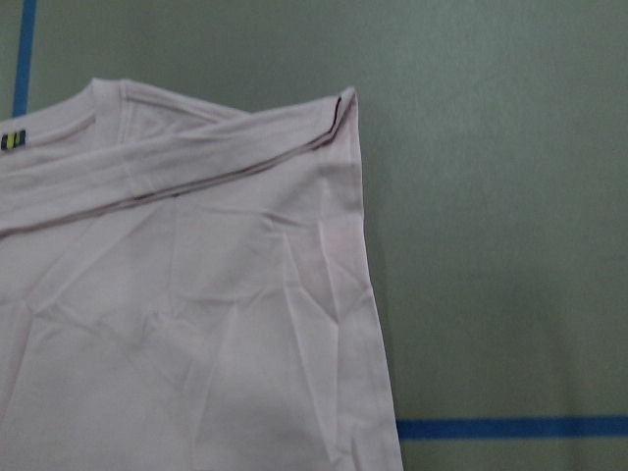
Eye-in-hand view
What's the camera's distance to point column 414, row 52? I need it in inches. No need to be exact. 10
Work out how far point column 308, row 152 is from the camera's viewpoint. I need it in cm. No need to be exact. 26
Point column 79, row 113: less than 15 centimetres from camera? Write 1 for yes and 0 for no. 0
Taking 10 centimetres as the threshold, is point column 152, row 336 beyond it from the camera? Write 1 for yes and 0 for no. 1
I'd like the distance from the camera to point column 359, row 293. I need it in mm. 237
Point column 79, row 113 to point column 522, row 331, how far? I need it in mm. 288
